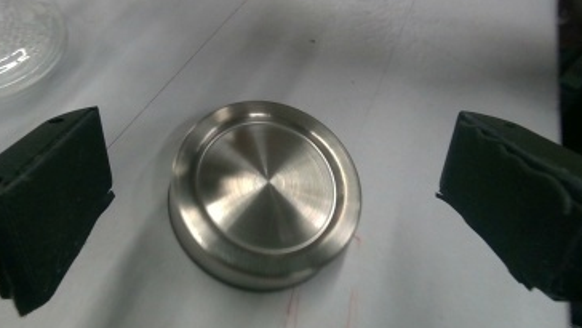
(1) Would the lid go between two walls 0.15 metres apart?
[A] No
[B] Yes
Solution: B
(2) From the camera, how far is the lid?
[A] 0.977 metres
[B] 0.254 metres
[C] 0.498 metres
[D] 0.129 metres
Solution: D
